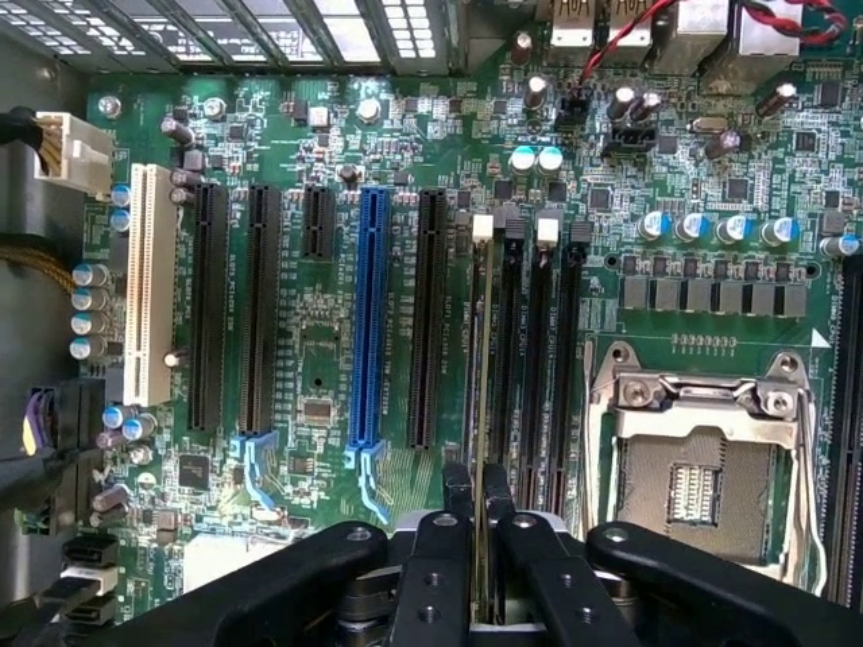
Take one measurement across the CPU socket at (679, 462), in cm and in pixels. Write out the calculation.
Real size ≈ 7.5 cm
Edge pixels: (583, 457), (813, 469)
Size in pixels = √((813 - 583)² + (469 - 457)²) = 230 px
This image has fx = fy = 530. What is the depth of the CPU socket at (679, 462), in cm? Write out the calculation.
Distance from the camera = focal length · real size / size in pixels = 530 · 7.5 / 230 = 17.3 cm
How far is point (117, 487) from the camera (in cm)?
20.3
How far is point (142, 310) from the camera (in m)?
0.186
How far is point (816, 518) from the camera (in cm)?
17.9
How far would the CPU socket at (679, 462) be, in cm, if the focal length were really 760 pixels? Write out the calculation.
Distance from the camera = focal length · real size / size in pixels = 760 · 7.5 / 230 = 24.8 cm
